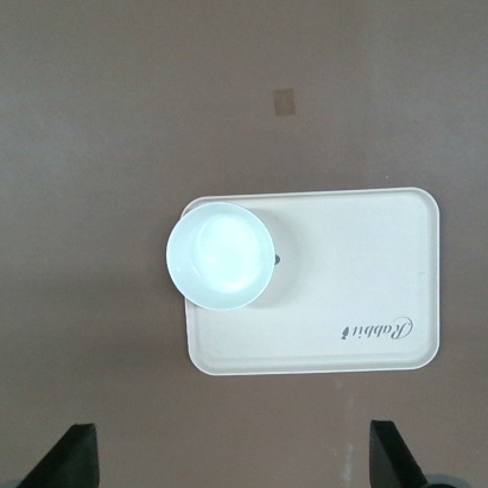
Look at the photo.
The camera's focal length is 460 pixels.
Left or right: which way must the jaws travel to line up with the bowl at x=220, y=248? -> left
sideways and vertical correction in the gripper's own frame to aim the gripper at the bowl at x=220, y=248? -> left: 1.7 inches / up: 1.5 inches
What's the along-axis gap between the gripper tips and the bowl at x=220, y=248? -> about 14.9 inches
